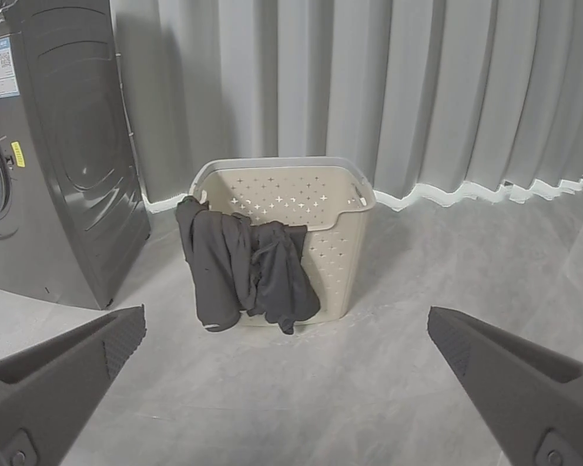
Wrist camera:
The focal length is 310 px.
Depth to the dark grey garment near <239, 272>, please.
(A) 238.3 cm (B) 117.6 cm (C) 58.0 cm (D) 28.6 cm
C
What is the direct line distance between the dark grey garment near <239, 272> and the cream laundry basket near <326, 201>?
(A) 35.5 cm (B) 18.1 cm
A
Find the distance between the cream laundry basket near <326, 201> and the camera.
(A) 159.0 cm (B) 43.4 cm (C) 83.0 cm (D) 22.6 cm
C
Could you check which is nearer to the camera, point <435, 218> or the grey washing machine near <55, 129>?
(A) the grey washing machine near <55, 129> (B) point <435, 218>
A
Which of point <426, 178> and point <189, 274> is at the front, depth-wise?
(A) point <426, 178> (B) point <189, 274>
B
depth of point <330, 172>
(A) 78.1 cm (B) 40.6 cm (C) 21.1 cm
A
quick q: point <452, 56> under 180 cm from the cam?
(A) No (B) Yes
B
